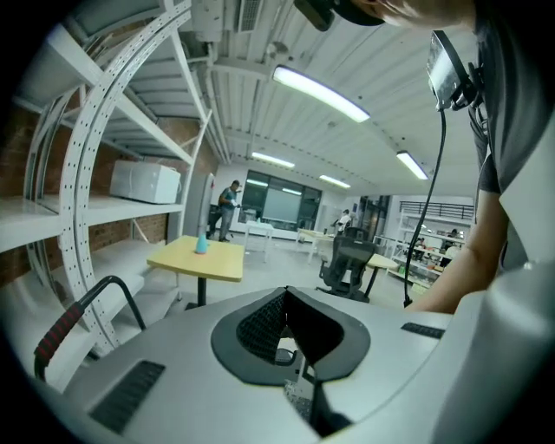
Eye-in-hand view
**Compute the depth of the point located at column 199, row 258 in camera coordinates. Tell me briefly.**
The depth is 0.81 m.

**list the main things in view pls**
Gripper, metal shelves, white box, yellow-topped table, blue cone-shaped object, office chair, people, ceiling lights

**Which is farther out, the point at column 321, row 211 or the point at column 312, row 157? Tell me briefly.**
The point at column 321, row 211 is further.

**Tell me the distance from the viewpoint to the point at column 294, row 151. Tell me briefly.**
Somewhere near 3.34 m.

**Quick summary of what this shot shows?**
A fisheye view from a gripper of a bright workshop-style room with metal shelving, tables, an office chair and a few people.

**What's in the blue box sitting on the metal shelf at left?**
The box is white, not blue; its contents can't be seen.

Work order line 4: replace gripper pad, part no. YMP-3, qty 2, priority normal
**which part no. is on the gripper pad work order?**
YMP-3

